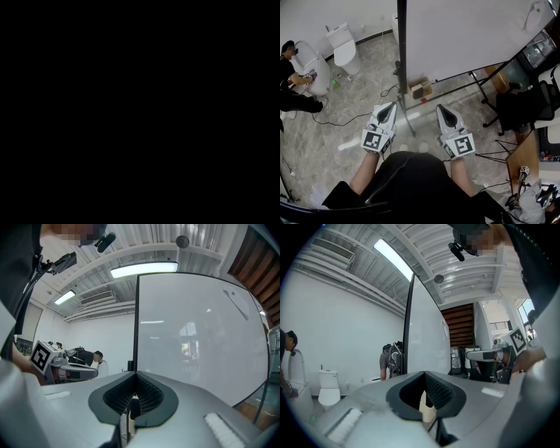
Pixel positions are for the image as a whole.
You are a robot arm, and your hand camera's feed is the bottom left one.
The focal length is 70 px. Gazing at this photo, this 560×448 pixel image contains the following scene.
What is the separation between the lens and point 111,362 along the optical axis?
7.093ft

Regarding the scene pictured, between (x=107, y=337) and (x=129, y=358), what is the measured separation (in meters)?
1.053

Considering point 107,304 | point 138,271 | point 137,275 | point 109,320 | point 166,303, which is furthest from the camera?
point 109,320

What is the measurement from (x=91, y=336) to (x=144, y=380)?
3052 millimetres

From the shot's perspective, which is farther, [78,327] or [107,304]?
[78,327]

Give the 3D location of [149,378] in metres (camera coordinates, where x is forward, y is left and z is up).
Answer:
(0.084, -0.012, -0.052)

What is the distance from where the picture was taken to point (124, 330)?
2324 mm

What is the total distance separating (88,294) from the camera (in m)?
1.863

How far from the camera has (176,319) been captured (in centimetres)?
31.8

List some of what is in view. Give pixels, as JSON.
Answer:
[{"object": "thin pale bar", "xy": [237, 303]}]

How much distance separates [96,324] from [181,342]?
117.41 inches

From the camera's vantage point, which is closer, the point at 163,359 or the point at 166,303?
the point at 163,359

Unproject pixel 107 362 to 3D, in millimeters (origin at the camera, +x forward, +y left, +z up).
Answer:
(2186, 1042, -851)

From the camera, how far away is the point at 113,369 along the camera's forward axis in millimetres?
2103

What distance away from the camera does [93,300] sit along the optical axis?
6.227ft

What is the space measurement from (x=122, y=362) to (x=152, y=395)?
2.241 m

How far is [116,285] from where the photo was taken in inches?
65.95

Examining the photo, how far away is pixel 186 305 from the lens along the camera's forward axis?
1.063ft
